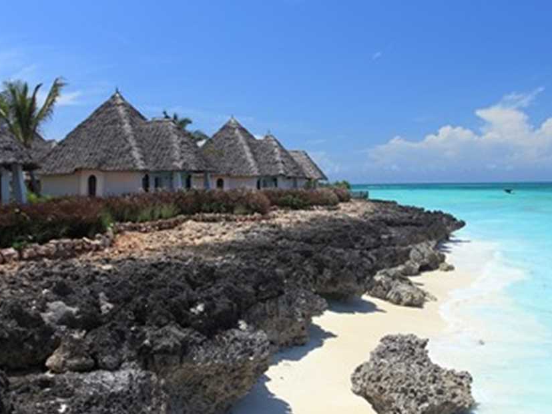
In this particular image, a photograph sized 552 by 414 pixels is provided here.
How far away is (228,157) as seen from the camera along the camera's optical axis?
35696 mm

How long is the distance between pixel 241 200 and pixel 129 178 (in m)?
4.61

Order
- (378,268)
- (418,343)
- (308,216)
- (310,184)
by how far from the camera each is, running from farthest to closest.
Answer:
1. (310,184)
2. (308,216)
3. (378,268)
4. (418,343)

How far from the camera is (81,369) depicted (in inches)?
237

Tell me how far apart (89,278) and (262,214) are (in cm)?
1451

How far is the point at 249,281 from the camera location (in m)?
8.76

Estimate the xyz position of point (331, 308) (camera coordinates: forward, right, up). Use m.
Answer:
(12.42, 0.97, -1.78)

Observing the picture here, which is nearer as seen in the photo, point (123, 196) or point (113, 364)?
point (113, 364)

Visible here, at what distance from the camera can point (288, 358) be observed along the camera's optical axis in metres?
9.01

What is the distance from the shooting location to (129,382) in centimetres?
566

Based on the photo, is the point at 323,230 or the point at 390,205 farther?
the point at 390,205

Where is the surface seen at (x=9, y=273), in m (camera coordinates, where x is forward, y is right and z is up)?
(8.24, -3.09, -0.77)

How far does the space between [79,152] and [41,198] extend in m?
6.08

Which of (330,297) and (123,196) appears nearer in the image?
(330,297)

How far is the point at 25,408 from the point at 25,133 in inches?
895

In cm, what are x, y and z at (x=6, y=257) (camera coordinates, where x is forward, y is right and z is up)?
(1001, -380, -71)

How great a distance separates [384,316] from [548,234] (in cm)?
2504

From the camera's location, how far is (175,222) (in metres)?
17.0

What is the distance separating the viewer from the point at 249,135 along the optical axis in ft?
126

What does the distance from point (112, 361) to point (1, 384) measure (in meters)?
1.09

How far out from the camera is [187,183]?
27481 millimetres

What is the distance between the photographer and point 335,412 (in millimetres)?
7470

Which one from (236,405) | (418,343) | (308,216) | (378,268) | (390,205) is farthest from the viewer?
(390,205)
